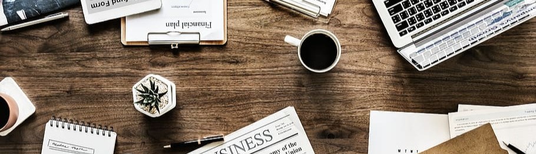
Q1. Tell me how far into the scene the black pen @ column 196, row 142 sits, measured from the camera.
A1. 2.11 metres

Q2. i need the depth for the spot at column 304, row 82
A2. 2.11 metres

Q3. Please estimate how far the spiral notebook wire binding @ column 80, row 126 lies from the metal clip on clipboard @ column 174, row 38.
A3. 0.28 metres

